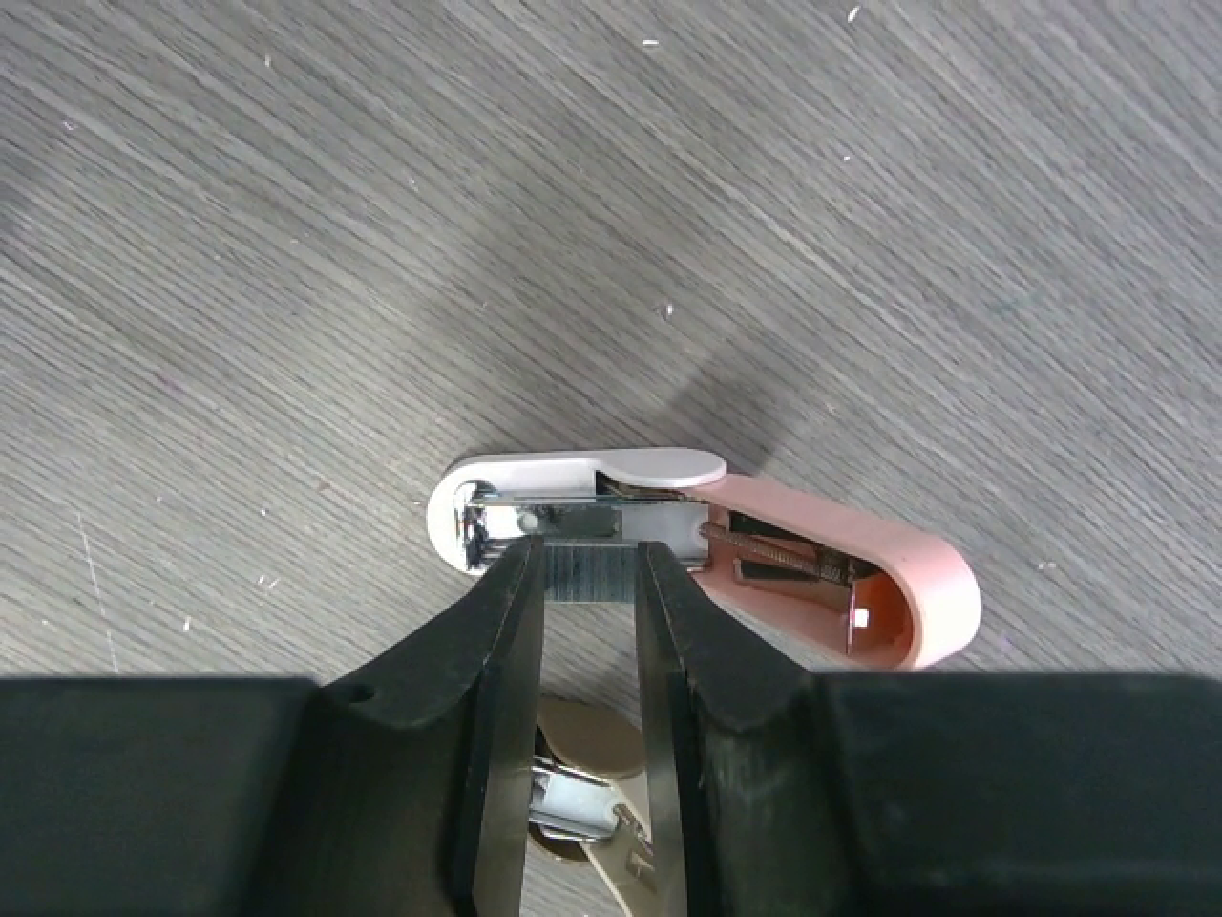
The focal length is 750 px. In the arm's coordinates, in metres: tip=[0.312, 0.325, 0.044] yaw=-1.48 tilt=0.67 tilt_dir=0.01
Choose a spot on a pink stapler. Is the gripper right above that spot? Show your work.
Pink stapler: at (850, 581)
Spot straight below the gripper: (588, 551)
Offset right in the image ≈ 0.045 m
Offset up in the image ≈ 0.001 m
Image right, in the arm's axes = (cos(yaw), sin(yaw)) = (cos(-1.48), sin(-1.48)) = (0.091, -0.996)
Image up, in the arm's axes = (-sin(yaw), cos(yaw)) = (0.996, 0.091)
Move = offset right * image right + offset up * image up = 0.045 * (0.091, -0.996) + 0.001 * (0.996, 0.091) = (0.005, -0.045) m
Goal = tip + move = (0.312, 0.325) + (0.005, -0.045) = (0.317, 0.280) m
Length of the move = sqrt(0.005^2 + (-0.045)^2) = 0.045 m
Lined up (within 0.02 m)? 0.045 >= 0.02, so no
